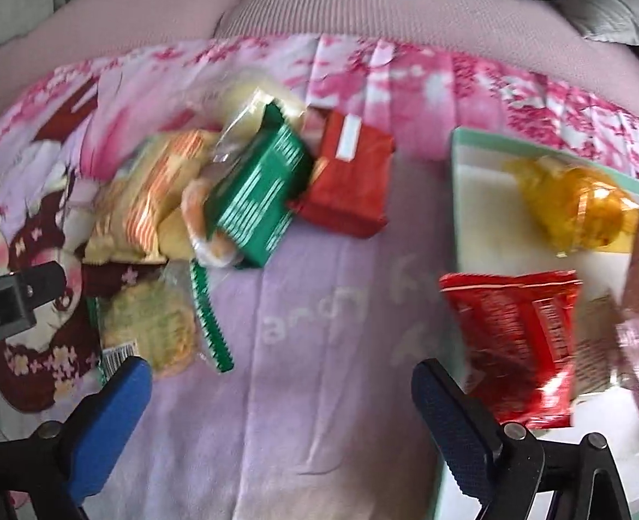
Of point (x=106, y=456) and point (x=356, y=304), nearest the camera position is point (x=106, y=456).
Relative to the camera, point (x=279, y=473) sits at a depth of 5.3 inches.
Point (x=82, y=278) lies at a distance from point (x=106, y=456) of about 6.2 inches.
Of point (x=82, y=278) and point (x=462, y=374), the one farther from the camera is point (x=82, y=278).
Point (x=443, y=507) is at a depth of 4.8 inches.
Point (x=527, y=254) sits 6.8 inches from the camera.
